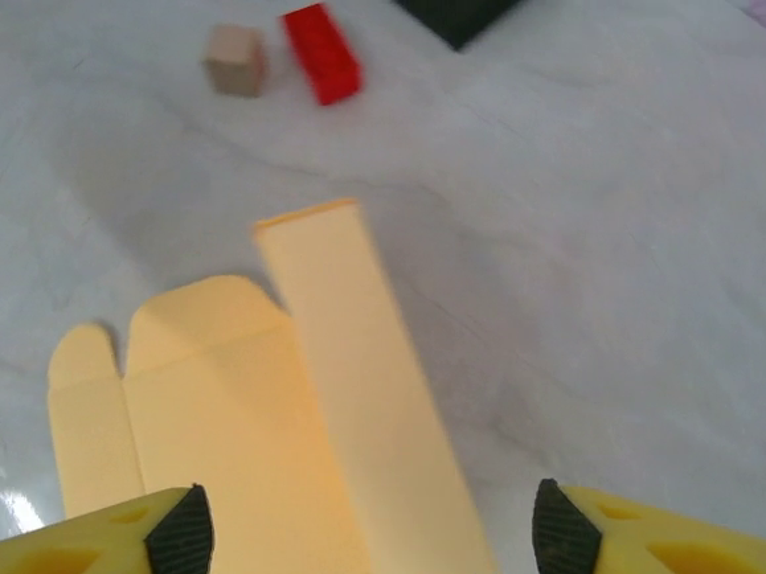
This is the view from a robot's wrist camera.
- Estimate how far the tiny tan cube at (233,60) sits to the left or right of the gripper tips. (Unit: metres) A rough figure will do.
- left 0.08 metres
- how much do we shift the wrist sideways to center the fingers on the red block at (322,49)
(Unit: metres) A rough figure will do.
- left 0.03 metres
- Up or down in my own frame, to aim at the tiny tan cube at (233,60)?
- up
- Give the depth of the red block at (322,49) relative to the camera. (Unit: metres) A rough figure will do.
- 0.33 metres
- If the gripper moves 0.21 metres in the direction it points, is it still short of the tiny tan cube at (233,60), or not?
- yes
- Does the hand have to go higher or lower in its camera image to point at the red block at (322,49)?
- up
